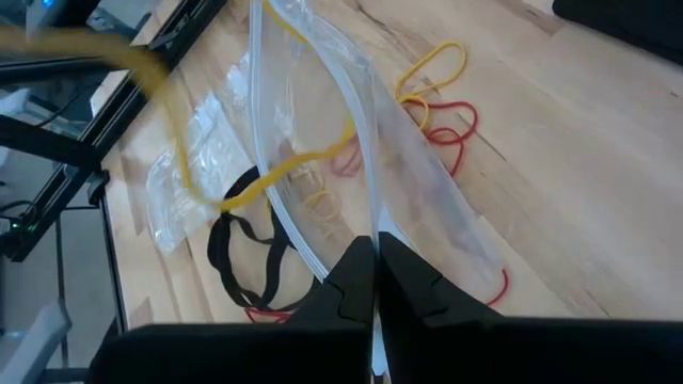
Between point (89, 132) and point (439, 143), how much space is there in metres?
0.59

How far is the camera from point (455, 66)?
0.921 ft

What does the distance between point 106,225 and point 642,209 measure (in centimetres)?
62.0

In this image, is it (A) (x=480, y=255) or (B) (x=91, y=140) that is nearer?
(A) (x=480, y=255)

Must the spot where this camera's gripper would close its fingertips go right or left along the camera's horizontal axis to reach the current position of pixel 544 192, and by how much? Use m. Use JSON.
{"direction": "right", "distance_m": 0.123}

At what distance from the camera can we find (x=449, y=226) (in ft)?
0.82

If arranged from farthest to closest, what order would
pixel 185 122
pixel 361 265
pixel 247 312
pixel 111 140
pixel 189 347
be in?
pixel 111 140 > pixel 185 122 > pixel 247 312 > pixel 361 265 > pixel 189 347

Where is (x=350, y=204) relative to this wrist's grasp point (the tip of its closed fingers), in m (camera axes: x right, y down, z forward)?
(-0.001, -0.008, 0.186)

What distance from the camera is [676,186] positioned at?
0.19 m

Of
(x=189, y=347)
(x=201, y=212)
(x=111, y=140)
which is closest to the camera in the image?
(x=189, y=347)

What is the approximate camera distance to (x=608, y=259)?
19.8 cm

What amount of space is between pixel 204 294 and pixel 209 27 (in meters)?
0.38

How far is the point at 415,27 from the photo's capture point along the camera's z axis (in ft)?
1.02

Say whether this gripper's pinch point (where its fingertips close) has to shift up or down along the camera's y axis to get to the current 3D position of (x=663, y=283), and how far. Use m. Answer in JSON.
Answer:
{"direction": "down", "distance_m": 0.030}

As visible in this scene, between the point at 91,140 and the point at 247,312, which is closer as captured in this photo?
the point at 247,312

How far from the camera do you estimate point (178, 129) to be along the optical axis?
480mm

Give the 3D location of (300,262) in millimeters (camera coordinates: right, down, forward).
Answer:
(-34, 63, 311)

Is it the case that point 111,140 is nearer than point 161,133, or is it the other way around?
point 161,133

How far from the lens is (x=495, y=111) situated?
254 millimetres

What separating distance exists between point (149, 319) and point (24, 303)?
297.5 centimetres

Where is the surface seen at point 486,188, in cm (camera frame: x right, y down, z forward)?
(10.4, -0.3, 24.4)

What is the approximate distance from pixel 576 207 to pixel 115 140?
64.2cm

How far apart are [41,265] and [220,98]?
115.62 inches

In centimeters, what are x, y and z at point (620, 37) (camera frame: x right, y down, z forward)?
(18.0, -9.8, 21.9)

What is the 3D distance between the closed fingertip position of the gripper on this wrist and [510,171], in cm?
17.2

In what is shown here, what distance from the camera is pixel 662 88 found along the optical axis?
0.672 feet

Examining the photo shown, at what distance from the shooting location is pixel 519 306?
0.706 ft
